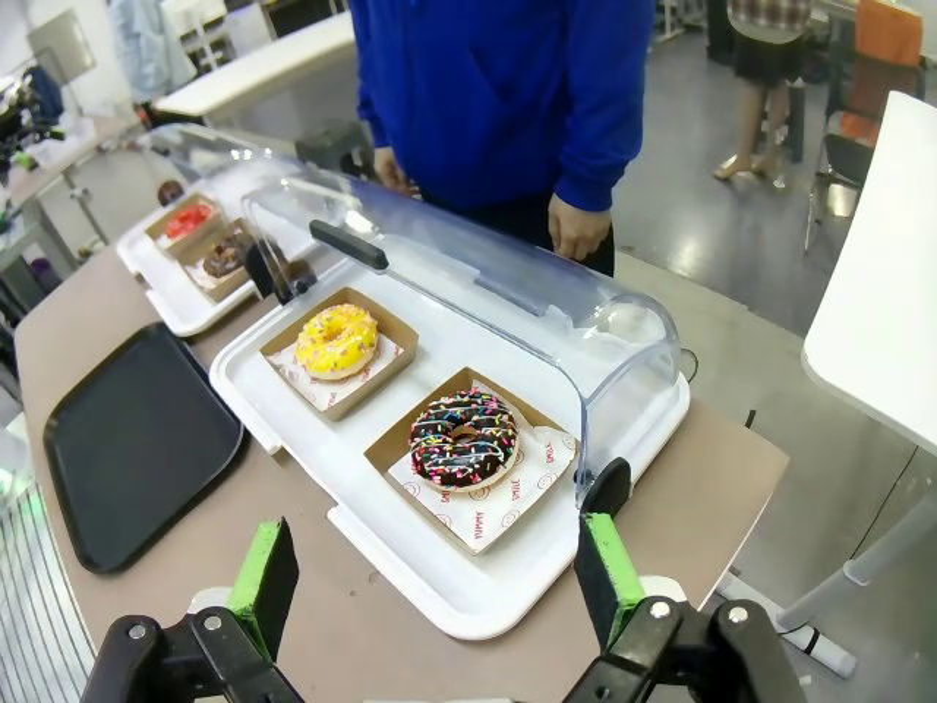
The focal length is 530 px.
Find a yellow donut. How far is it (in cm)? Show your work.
Location: (337, 343)
Opposite edges: (308, 372), (368, 312)
Size in pixels = √((368 − 308)² + (372 − 312)²) = 85 px
Real size ≈ 9.1 cm
Depth = focal length × real size ÷ size in pixels = 530 × 9.1 ÷ 85 = 56.7 cm
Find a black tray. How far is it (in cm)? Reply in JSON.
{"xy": [141, 438], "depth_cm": 55.5}
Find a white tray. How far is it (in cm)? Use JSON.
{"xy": [473, 596], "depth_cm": 37.7}
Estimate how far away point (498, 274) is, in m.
0.363
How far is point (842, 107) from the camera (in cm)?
185.6
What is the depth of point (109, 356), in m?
0.659
